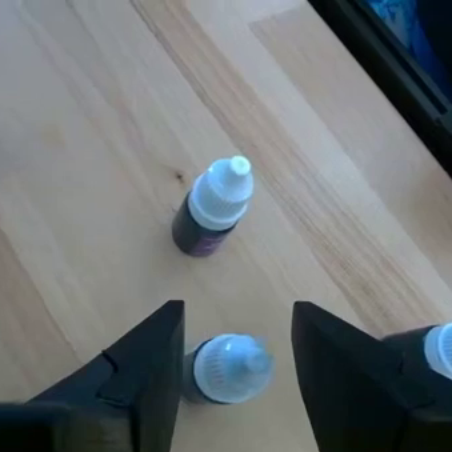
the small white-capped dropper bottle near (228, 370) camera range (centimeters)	10.4
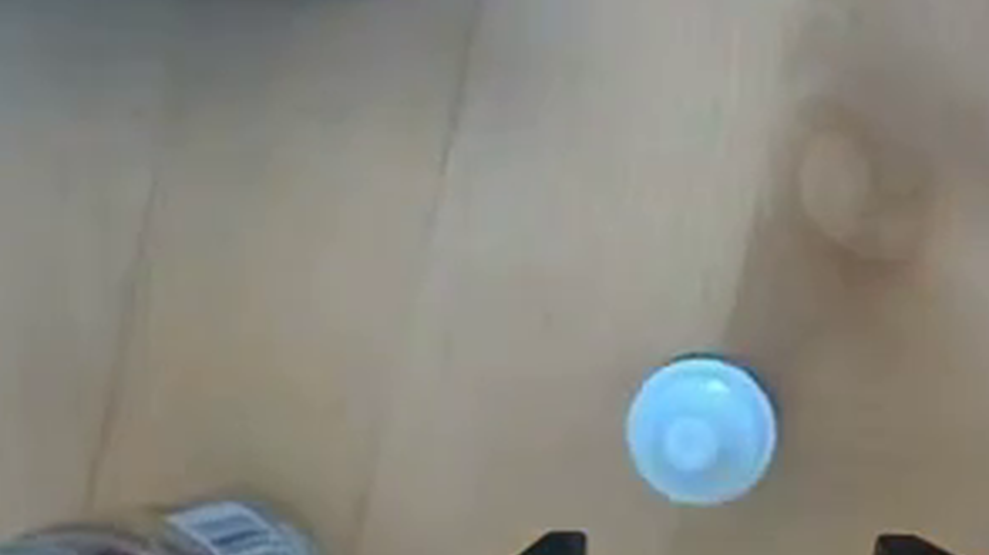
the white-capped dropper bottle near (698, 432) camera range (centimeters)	12.9
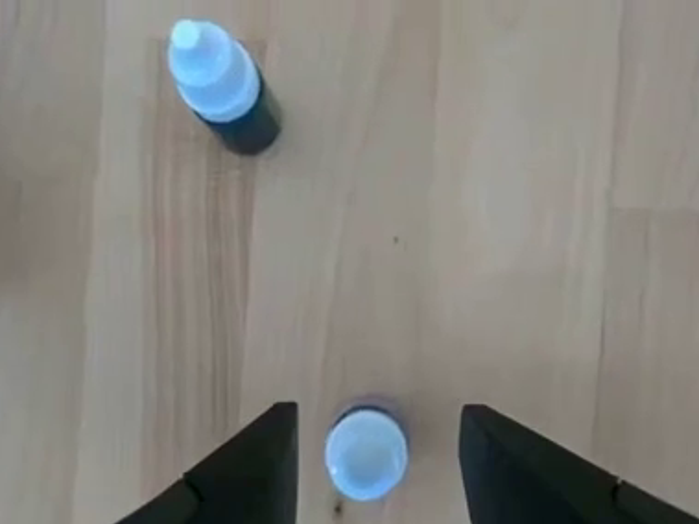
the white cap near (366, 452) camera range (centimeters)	12.2
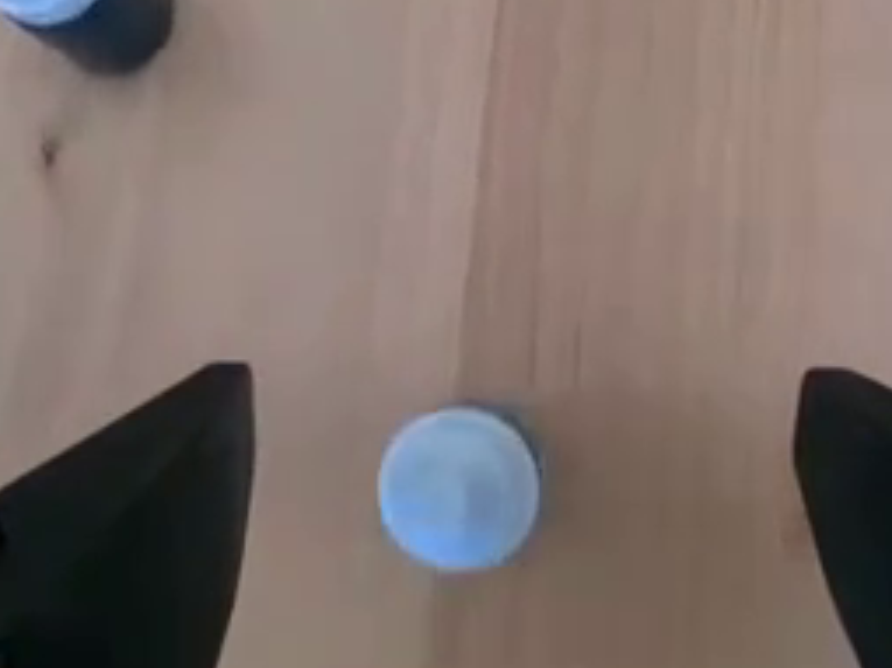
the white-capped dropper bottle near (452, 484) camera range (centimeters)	11.8
